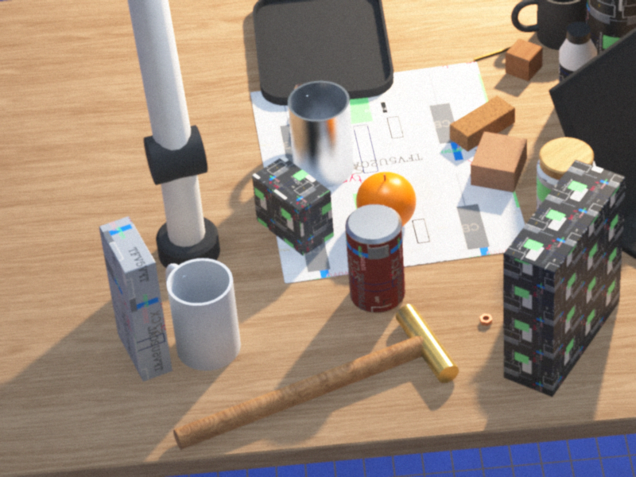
**At what distance from the camera does the box near (562, 277) appear?**
About 2.4 metres.

**How far into the scene is point (372, 170), counting from the camera?**
About 2.8 metres.

**Depth of the mug near (321, 131) from the viewer?**
About 2.8 metres.

